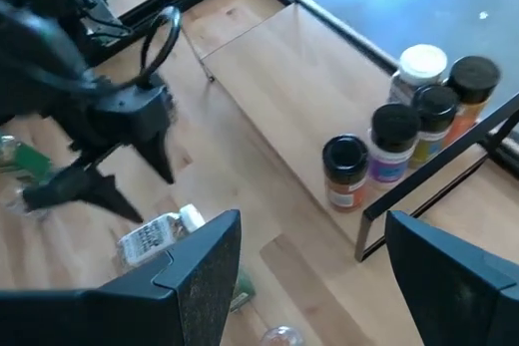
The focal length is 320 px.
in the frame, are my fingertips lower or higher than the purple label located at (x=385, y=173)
The fingertips are lower in the frame.
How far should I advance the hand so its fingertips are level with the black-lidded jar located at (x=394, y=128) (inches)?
That'd be 7.8 in.
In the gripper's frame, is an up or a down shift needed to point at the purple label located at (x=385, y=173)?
In the gripper's own frame, pointing straight at the purple label located at (x=385, y=173) requires the gripper to move down.
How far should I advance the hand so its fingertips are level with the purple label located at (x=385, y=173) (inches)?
That'd be 9.0 in.
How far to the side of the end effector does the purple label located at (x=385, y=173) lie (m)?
For the purple label located at (x=385, y=173): 0.097 m right.
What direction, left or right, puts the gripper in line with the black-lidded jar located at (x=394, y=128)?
Going by the photo, right.
